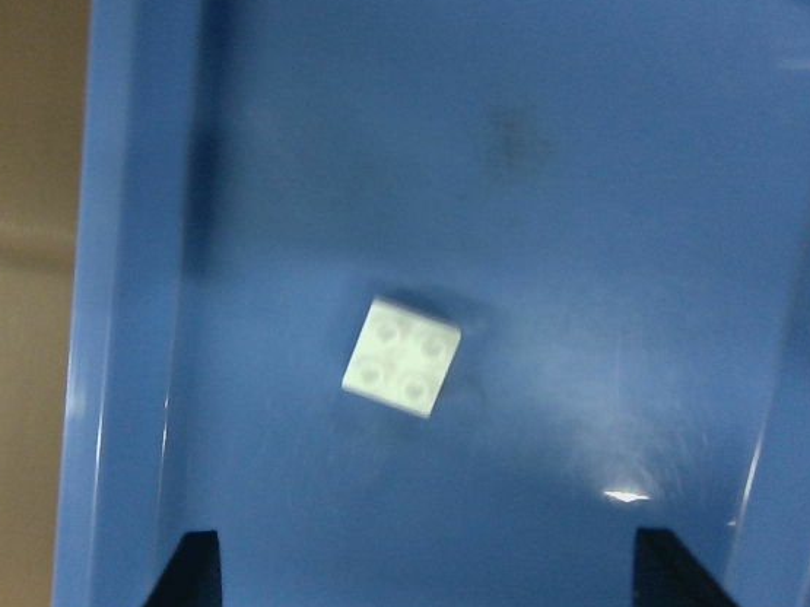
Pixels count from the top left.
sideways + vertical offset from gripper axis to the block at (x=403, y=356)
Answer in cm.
left: 0.2 centimeters / up: 2.2 centimeters

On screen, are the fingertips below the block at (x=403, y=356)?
yes

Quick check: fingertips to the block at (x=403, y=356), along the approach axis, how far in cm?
roughly 10.8 centimeters

